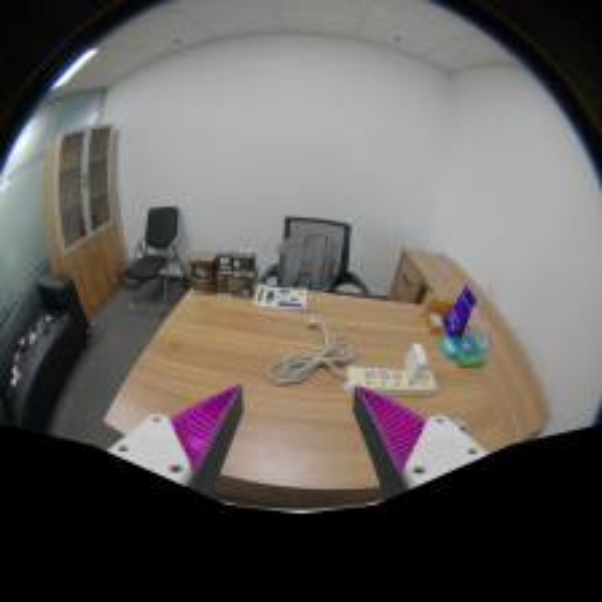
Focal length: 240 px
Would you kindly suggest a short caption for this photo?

Robot gripper facing an office desk

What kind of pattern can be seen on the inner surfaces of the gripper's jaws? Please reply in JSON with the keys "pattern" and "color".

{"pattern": "parallel ridges", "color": "magenta"}

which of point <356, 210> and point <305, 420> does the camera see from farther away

Point <356, 210>.

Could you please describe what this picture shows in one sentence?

A fisheye view of an office shows a gripper with two jaws in front of a wooden desk holding a power strip with a coiled cord, some boxes and other small items, with chairs, a cabinet and a dark sofa around it.

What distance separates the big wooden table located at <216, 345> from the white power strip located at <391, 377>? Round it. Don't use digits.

Twenty inches.

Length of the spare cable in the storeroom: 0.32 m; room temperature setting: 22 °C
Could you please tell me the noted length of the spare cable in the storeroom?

The spare cable in the storeroom is noted as 0.32 m long.

